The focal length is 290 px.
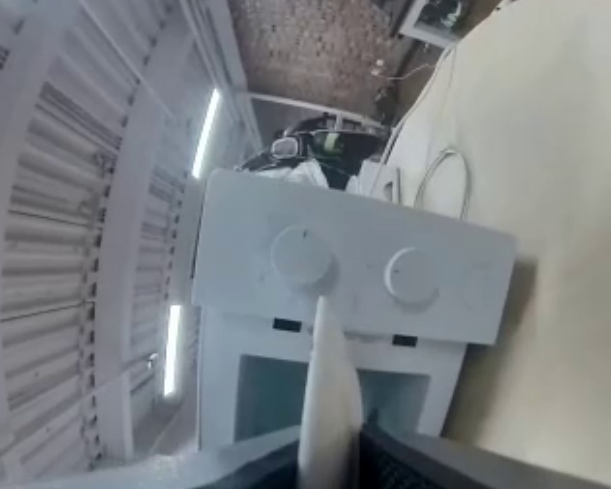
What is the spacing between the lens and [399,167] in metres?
0.634

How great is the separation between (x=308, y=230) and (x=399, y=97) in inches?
158.86

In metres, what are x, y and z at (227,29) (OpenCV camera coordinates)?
(-1.063, -2.773, 3.450)

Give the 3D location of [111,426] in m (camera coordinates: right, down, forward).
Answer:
(-2.219, 1.899, 2.627)

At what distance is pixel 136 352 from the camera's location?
352.7cm

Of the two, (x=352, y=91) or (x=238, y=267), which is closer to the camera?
(x=238, y=267)

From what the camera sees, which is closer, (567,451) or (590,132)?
(567,451)

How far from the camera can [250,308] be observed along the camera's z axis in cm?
20.0

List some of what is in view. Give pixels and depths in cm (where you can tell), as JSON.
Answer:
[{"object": "microwave", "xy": [370, 281], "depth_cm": 19.5}, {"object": "plate", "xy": [327, 437]}]

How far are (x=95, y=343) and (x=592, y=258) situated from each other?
3.596m

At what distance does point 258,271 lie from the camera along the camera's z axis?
197 millimetres

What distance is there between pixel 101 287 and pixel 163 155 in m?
1.860

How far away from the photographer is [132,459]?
2.704 metres

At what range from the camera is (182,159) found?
429.4 cm

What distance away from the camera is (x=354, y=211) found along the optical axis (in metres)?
0.192

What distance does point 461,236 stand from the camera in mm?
194

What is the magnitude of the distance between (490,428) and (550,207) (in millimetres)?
197

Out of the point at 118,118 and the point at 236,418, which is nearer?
the point at 236,418
